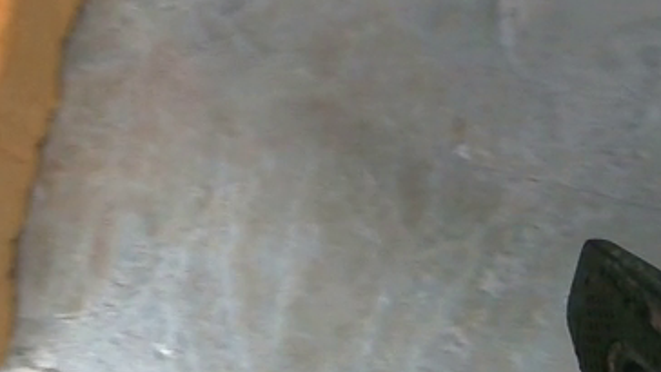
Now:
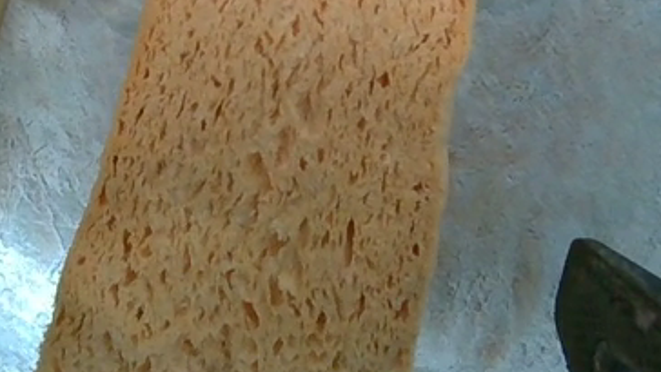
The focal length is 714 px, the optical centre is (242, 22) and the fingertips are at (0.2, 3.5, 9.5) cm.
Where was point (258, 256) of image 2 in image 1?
out of view
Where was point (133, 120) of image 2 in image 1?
out of view
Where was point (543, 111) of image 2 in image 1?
[119, 134]
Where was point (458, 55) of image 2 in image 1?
out of view
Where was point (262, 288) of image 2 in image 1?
out of view
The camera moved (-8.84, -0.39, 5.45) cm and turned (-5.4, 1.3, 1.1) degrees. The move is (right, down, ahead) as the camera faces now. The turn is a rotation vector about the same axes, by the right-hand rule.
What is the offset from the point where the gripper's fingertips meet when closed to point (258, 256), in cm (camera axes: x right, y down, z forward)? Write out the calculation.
In image 1: out of view, so can't triangulate
Depth by eye: about 10.1 cm
Right of the camera = (x - centre x) * depth / focal length = (258 - 242) * 10.1 / 714 = 0.2 cm
Down from the camera = (y - centre y) * depth / focal length = (256 - 22) * 10.1 / 714 = 3.3 cm
Offset = (right, down, depth) - fingertips = (0.2, 3.3, 10.1) - (0.2, 3.5, 9.5) = (0.0, -0.2, 0.6) cm
Would the fingertips close on that exact spot? maybe
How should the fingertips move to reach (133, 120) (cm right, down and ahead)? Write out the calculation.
In image 1: out of view, so can't triangulate
Depth by eye: about 10.3 cm
Right of the camera = (x - centre x) * depth / focal length = (133 - 242) * 10.3 / 714 = -1.6 cm
Down from the camera = (y - centre y) * depth / focal length = (120 - 22) * 10.3 / 714 = 1.4 cm
Offset = (right, down, depth) - fingertips = (-1.6, 1.4, 10.3) - (0.2, 3.5, 9.5) = (-1.8, -2.1, 0.8) cm
Would the fingertips close on that exact spot? no
